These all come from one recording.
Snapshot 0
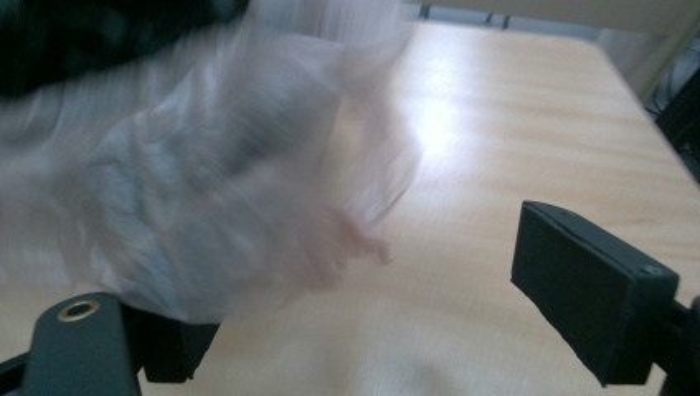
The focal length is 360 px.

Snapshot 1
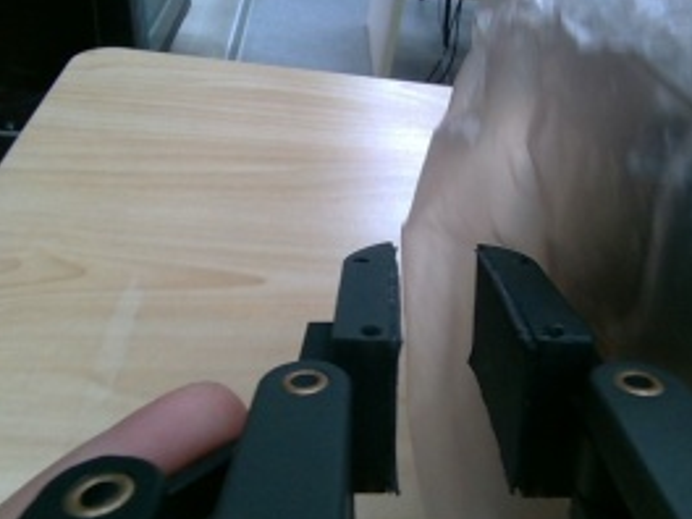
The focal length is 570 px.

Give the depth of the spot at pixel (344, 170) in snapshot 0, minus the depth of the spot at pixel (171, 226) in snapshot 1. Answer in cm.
-6.7 centimetres

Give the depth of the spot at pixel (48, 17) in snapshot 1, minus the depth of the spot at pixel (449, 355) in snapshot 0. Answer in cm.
96.6 centimetres

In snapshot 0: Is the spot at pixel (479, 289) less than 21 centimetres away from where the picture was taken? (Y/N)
Y

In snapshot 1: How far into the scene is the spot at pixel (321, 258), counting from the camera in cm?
26.0 centimetres

